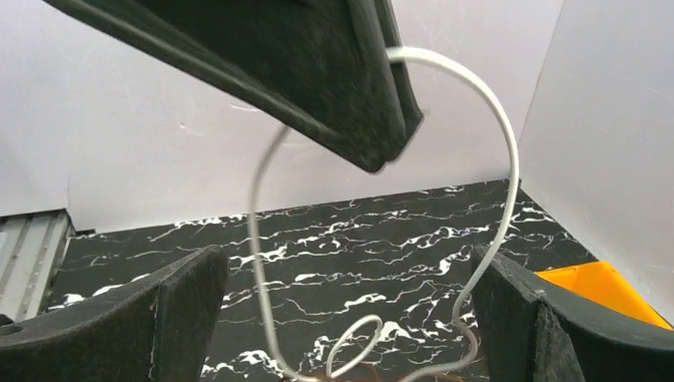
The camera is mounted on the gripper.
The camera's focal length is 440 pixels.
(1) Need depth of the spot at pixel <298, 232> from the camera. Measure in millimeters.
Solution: 624
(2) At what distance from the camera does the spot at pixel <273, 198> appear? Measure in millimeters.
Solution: 681
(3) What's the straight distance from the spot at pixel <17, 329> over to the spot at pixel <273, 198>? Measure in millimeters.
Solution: 601
